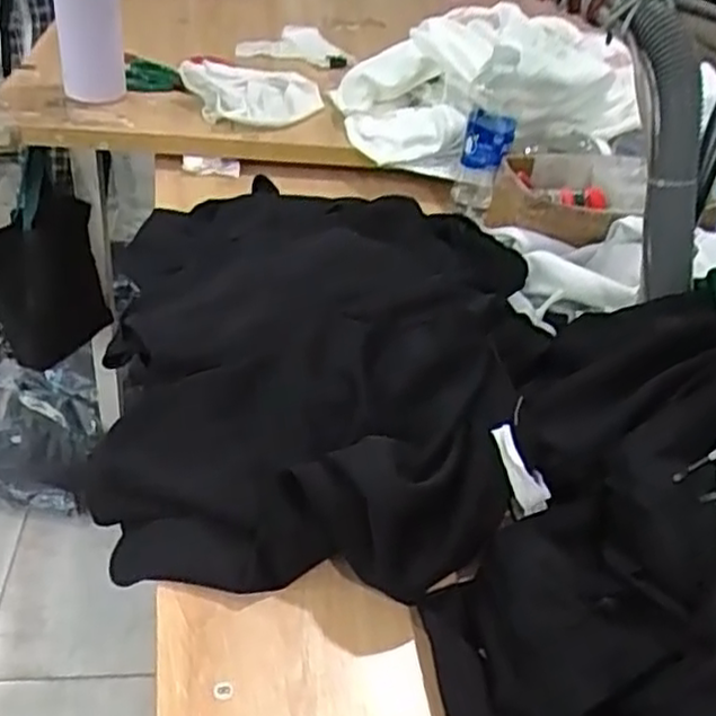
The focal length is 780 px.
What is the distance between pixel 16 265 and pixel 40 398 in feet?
1.625

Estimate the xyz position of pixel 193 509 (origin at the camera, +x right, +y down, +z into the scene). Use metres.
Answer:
(-0.119, 0.109, 0.563)

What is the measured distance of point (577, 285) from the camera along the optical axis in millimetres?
813

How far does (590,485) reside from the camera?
58.8 cm

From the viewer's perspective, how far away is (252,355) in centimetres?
64.2

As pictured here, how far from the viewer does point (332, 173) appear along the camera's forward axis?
1075 mm

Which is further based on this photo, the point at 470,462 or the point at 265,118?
the point at 265,118

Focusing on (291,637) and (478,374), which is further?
(478,374)

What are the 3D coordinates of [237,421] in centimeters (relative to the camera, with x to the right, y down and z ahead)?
(-9.6, 5.0, 62.2)

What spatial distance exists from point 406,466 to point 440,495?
0.032 meters

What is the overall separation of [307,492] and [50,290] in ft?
3.114

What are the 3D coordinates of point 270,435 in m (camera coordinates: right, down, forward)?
(-0.069, 0.061, 0.611)

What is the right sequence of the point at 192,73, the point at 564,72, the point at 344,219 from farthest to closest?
the point at 192,73 > the point at 564,72 > the point at 344,219

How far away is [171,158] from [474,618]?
773 millimetres

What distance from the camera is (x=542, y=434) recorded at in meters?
0.605

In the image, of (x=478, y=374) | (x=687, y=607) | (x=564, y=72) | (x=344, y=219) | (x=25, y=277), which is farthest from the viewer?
(x=25, y=277)

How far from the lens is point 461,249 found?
819mm

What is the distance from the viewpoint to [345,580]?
1.814 ft

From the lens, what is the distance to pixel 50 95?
1073mm

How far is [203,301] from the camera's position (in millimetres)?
737

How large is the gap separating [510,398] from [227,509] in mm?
233

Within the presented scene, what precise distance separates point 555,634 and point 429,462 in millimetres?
141

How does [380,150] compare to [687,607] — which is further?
[380,150]
